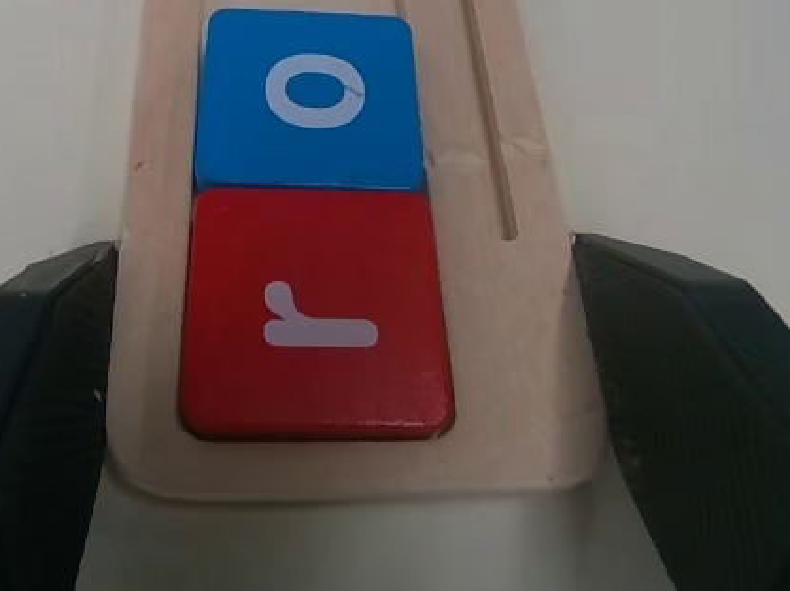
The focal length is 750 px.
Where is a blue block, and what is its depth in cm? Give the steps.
Location: (309, 95)
Endpoints: (201, 98), (417, 100)
Apparent size = sqrt((417 - 201)^2 + (100 - 98)^2) = 216 px
Physical size ≈ 3.1 cm
Distance = focal length * physical size / apparent size = 750 * 3.1 / 216 = 10.8 cm
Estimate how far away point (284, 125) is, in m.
0.103
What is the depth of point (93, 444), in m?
0.085
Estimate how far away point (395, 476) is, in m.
0.086
